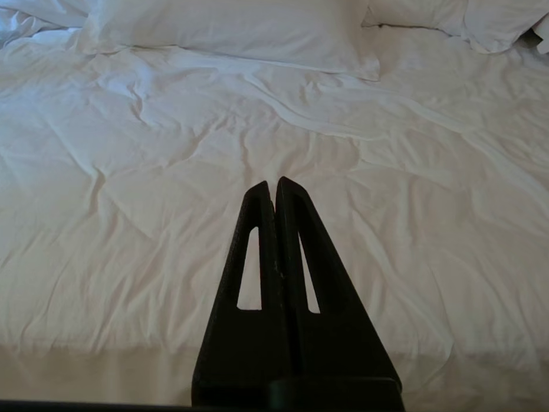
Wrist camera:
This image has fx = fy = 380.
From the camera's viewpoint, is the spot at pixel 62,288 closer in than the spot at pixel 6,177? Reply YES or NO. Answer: YES
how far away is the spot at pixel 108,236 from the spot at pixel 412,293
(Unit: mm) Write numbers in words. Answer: four hundred twenty-five millimetres
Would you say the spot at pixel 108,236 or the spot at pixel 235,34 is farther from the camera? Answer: the spot at pixel 235,34
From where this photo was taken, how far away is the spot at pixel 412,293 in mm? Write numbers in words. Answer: five hundred millimetres
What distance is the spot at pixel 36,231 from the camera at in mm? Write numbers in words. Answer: five hundred forty millimetres
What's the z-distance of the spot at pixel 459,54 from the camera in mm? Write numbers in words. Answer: one thousand fifty-four millimetres
